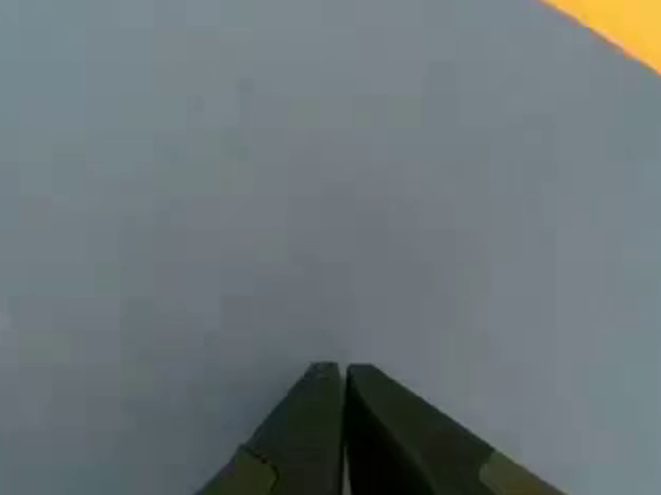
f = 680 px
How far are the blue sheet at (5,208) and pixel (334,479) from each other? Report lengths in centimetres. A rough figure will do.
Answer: about 7 centimetres
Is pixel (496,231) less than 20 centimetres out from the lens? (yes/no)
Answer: yes
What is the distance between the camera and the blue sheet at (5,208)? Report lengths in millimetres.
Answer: about 106 millimetres
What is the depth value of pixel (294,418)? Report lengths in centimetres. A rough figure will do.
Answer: about 8 centimetres
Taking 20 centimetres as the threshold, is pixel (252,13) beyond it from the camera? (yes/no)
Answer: no
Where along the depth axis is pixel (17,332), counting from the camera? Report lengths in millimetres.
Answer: about 103 millimetres
